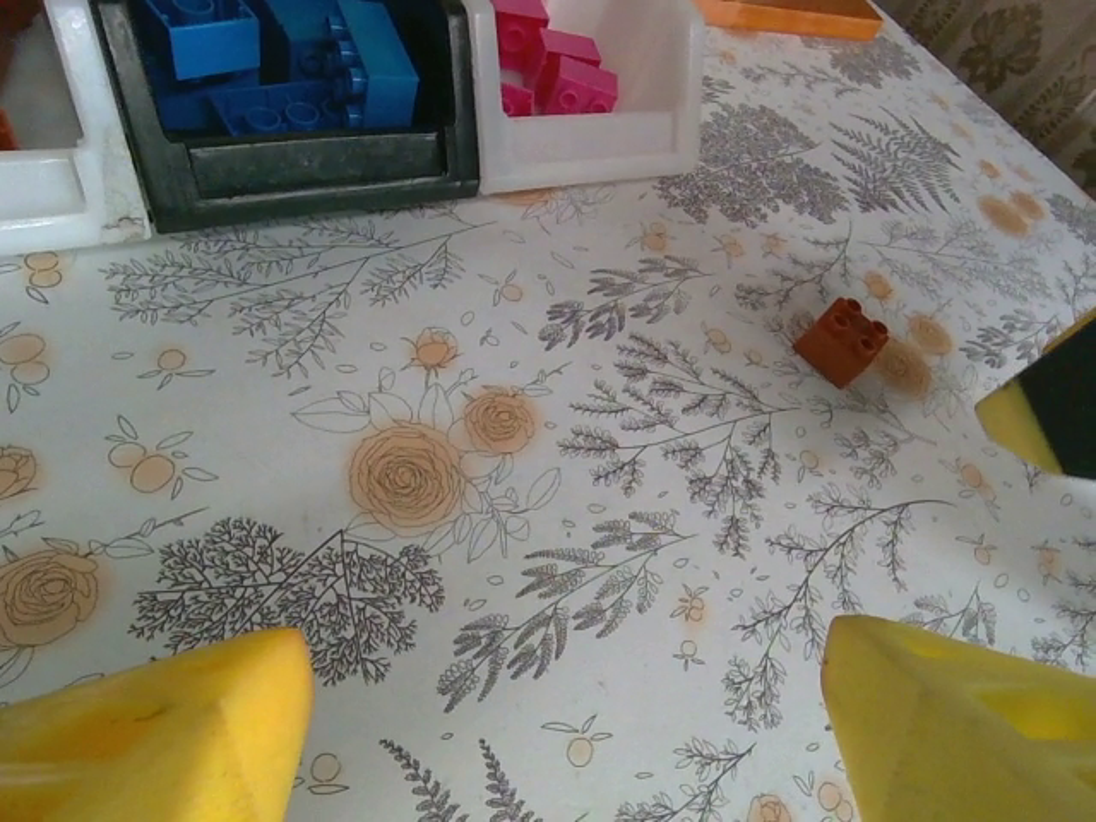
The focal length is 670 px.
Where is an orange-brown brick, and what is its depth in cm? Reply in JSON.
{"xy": [843, 343], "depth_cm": 31.3}
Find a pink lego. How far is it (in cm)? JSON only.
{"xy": [584, 89], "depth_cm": 32.8}
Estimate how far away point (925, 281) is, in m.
0.394
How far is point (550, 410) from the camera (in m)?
0.263
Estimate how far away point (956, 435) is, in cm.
33.1
